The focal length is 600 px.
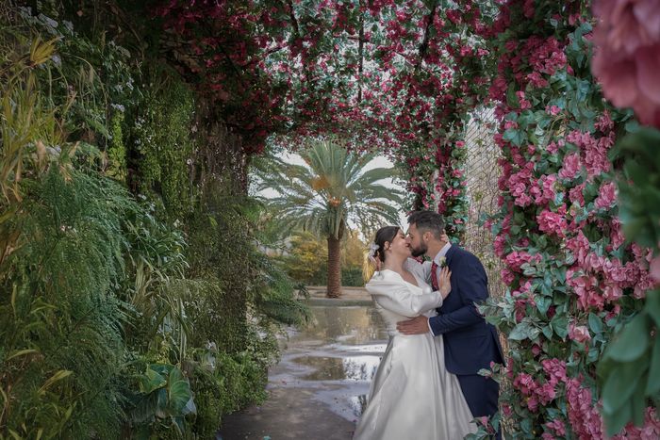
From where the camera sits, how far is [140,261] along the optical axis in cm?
378

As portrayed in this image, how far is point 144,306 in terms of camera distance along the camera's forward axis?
363 centimetres

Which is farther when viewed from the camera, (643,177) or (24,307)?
(24,307)

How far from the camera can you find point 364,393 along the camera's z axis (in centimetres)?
699

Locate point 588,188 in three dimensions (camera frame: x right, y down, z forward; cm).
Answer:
(82, -10, 190)

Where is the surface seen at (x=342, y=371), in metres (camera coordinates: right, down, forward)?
(0.18, 2.10, 8.34)

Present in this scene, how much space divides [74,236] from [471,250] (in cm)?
469

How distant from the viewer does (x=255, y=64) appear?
566 cm

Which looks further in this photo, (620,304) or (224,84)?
(224,84)

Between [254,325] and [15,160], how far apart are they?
5.72m

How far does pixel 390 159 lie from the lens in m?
9.70

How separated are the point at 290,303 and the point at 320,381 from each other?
1072 millimetres

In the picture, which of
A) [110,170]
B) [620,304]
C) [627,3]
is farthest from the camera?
[110,170]

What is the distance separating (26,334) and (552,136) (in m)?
2.17

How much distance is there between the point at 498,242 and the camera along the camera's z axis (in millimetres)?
2662

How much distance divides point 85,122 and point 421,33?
335 centimetres

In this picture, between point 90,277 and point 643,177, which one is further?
point 90,277

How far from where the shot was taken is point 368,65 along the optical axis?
261 inches

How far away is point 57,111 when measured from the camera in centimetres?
294

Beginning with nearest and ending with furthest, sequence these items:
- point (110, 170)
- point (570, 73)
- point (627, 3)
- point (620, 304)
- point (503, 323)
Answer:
point (627, 3) → point (620, 304) → point (570, 73) → point (503, 323) → point (110, 170)

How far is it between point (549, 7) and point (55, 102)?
232cm

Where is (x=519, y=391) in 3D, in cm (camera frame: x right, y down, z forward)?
(82, 74, 261)

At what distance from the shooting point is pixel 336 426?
18.7ft
